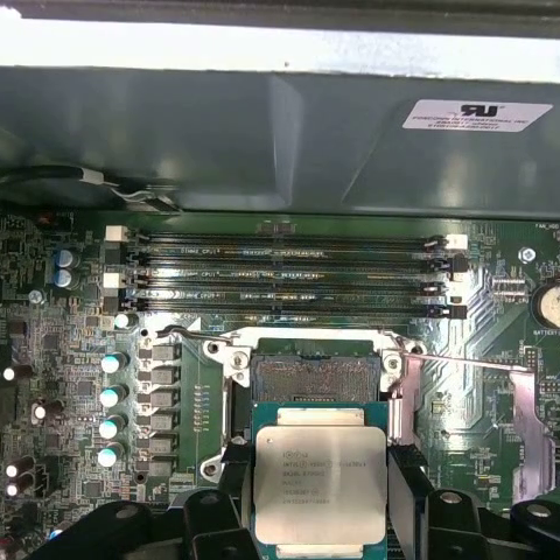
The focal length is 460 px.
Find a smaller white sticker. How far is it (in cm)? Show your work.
Pixel: (432, 113)
Endpoints: (410, 114), (538, 118)
Size in pixels = sqrt((538 - 410)^2 + (118 - 114)^2) = 128 px
True size ≈ 3.0 cm
Distance = focal length * true size / size in pixels = 460 * 3.0 / 128 = 10.8 cm
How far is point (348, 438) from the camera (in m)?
0.15
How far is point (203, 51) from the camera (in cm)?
6.8
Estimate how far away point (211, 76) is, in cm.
7.3
